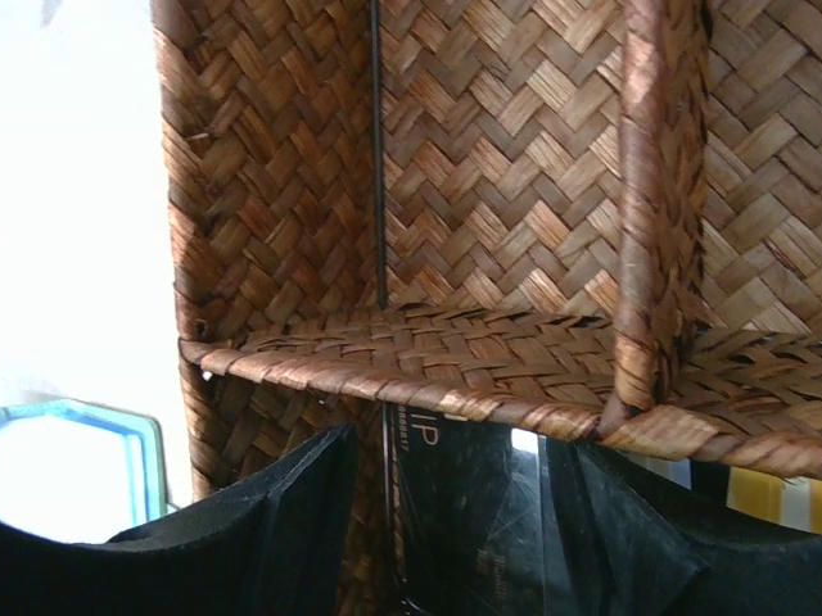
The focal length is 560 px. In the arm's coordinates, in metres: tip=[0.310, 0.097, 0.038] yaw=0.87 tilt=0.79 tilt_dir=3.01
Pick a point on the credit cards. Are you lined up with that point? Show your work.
Credit cards: at (459, 494)
Where the gripper would land if lowered vertically: (495, 425)
Gap right in the image ≈ -0.014 m
Gap up in the image ≈ -0.025 m
Image right, in the arm's axes = (cos(yaw), sin(yaw)) = (cos(0.87), sin(0.87)) = (0.645, 0.764)
Image up, in the arm's axes = (-sin(yaw), cos(yaw)) = (-0.764, 0.645)
Move = gap right * image right + gap up * image up = -0.014 * (0.645, 0.764) + (-0.025) * (-0.764, 0.645) = (0.010, -0.027) m
Goal = tip + move = (0.310, 0.097) + (0.010, -0.027) = (0.320, 0.070) m
Length of the move = sqrt(0.010^2 + (-0.027)^2) = 0.029 m
Lined up (within 0.02 m)? 0.029 >= 0.02, so no
